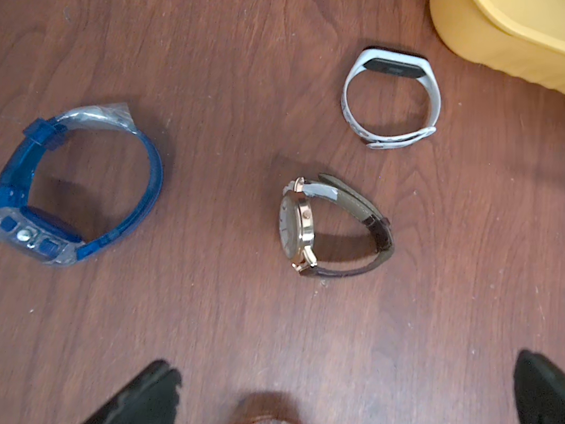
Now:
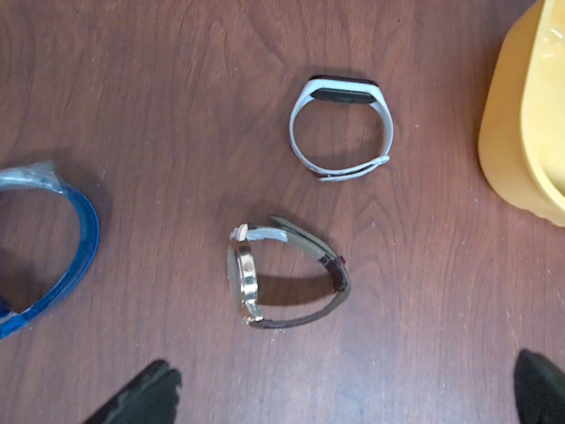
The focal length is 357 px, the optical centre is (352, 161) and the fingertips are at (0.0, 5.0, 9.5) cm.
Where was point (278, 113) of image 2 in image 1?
[331, 80]
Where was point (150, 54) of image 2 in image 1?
[216, 14]
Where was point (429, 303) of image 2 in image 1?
[463, 272]
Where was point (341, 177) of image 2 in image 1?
[388, 144]
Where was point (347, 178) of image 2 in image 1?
[393, 146]
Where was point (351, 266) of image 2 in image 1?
[393, 229]
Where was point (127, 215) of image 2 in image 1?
[189, 163]
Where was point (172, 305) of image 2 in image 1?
[225, 250]
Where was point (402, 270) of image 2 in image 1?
[439, 238]
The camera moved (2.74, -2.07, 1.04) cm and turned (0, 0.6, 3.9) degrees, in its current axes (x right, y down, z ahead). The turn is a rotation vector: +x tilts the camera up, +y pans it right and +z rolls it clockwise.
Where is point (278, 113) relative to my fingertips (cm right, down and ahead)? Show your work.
Match in image 1: (331, 80)
Lens distortion: small
Without the rotation = (331, 80) rotated by (0, -0.6, -3.9) degrees = (322, 82)
Shift in x = 322 - 278 = 44 px
Pixels from centre = 322 - 352 = -30 px
Depth = (focal length * move right - pixels from centre * move ahead) / shift = (357 * 2.74 - (-30) * 1.04) / 44 = (978.18 - (-31.2)) / 44 = 1009.38 / 44 = 22.9 cm
Right of the camera ~ -4.8 cm
Down from the camera ~ -2.9 cm
Offset = (right, down, depth) - fingertips = (-4.8, -2.9, 22.9) - (0.0, 5.0, 9.5) = (-4.8, -7.9, 13.4) cm
If I closed now, would that point be between the fingertips? no
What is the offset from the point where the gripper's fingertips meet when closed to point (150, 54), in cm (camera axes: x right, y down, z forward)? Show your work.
Match in image 1: (216, 14)
Lens distortion: small
Without the rotation = (216, 14) rotated by (0, -0.6, -3.9) degrees = (202, 23)
Shift in x = 202 - 150 = 52 px
Pixels from centre = 202 - 352 = -150 px
Depth = (focal length * move right - pixels from centre * move ahead) / shift = (357 * 2.74 - (-150) * 1.04) / 52 = (978.18 - (-156)) / 52 = 1134.18 / 52 = 21.8 cm
Right of the camera ~ -12.4 cm
Down from the camera ~ -6.1 cm
Offset = (right, down, depth) - fingertips = (-12.4, -6.1, 21.8) - (0.0, 5.0, 9.5) = (-12.4, -11.1, 12.3) cm
If I closed now, would that point be between the fingertips? no
